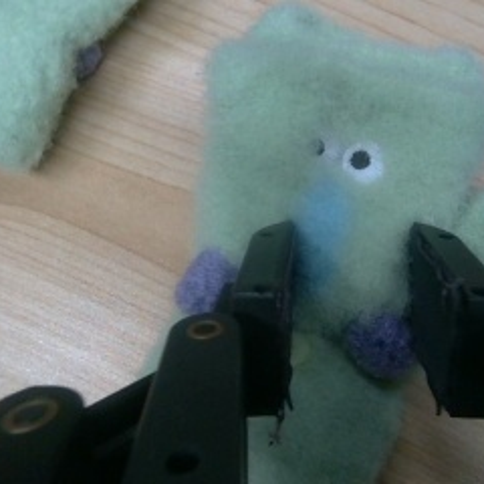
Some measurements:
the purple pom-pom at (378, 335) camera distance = 3 inches
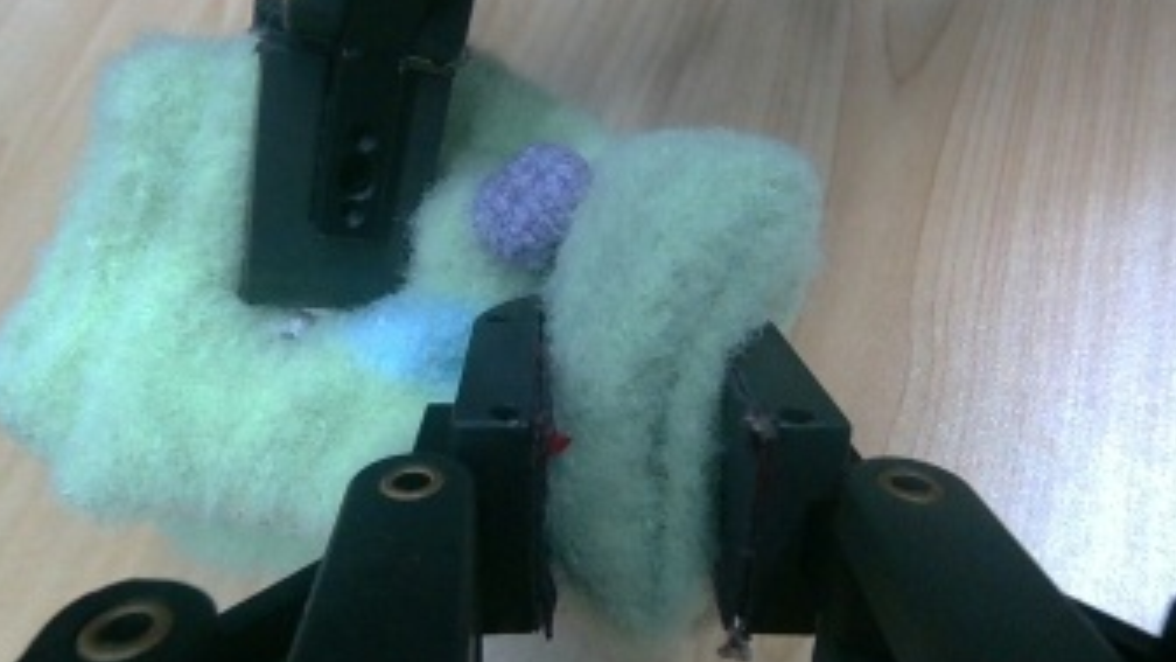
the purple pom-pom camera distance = 4 inches
